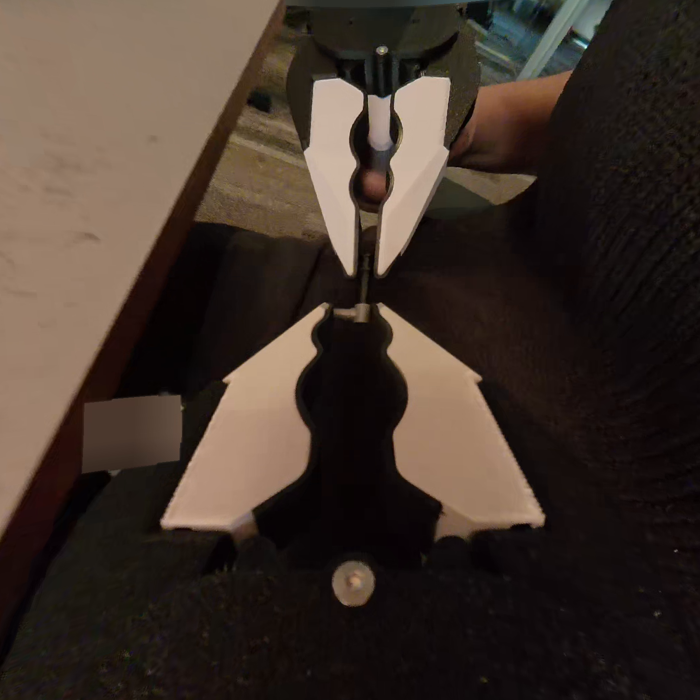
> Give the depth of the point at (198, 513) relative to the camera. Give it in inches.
2.6 inches
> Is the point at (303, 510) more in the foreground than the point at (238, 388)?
yes
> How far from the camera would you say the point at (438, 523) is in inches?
2.7 inches
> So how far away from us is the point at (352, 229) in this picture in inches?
6.1 inches
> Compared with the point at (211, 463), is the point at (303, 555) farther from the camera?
yes
